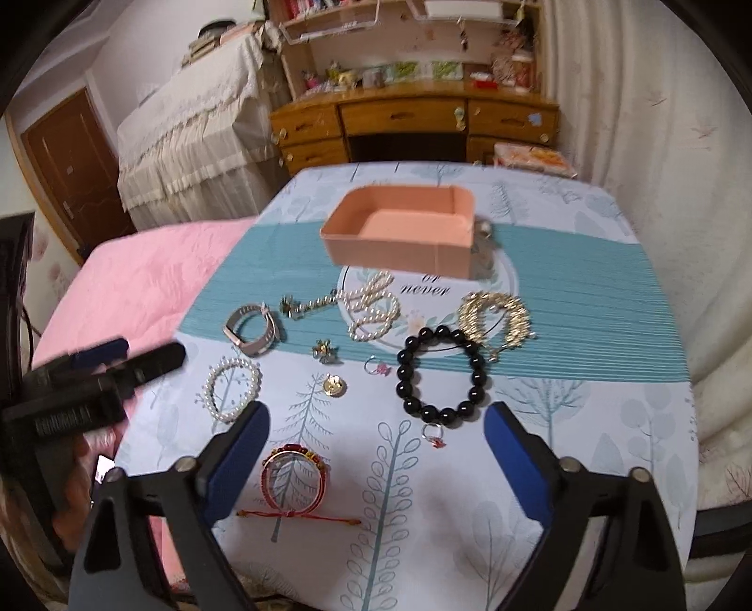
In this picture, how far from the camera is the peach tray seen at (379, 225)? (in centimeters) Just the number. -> 38.7
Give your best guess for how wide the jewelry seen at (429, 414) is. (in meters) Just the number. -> 0.076
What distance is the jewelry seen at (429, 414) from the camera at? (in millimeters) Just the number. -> 216
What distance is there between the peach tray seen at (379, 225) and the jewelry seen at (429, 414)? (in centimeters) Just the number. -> 27.2
